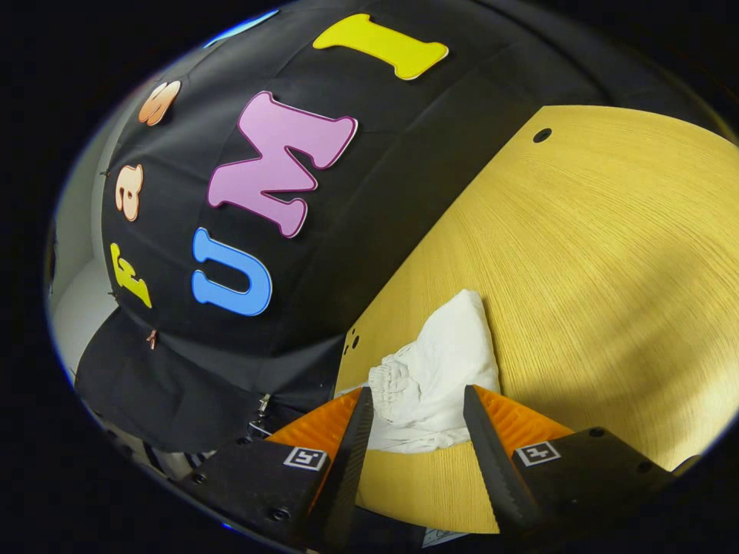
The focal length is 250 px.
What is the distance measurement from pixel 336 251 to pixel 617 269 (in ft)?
2.03

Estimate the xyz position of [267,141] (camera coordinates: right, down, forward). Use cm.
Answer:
(-24.3, -34.2, 44.4)

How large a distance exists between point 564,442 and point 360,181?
58.2cm

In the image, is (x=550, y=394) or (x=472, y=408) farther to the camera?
(x=550, y=394)

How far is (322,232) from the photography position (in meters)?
0.62

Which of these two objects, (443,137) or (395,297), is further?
(395,297)

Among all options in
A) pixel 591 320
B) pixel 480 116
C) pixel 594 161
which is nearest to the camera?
pixel 591 320

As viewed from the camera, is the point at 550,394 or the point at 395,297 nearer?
the point at 550,394

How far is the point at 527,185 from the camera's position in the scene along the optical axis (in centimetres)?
31.5

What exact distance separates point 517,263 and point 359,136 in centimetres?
42.6

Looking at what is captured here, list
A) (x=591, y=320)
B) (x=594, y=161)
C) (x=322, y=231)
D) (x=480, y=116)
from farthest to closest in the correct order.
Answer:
(x=322, y=231)
(x=480, y=116)
(x=594, y=161)
(x=591, y=320)

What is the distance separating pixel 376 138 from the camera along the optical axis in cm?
45.6

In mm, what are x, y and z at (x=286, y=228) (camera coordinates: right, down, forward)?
(-214, -138, 598)

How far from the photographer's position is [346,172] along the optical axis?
509mm

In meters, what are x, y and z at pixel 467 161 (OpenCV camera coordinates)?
(0.224, -0.318, 0.501)

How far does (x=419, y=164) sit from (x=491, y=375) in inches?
20.02

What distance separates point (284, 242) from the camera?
0.63 meters

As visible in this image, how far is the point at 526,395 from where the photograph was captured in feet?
0.52

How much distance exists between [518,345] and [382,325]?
44.6cm

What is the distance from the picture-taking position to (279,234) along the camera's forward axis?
0.61m

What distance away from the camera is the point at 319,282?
74.4 centimetres

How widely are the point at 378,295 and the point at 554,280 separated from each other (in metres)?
0.65

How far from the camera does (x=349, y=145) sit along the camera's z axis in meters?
0.46
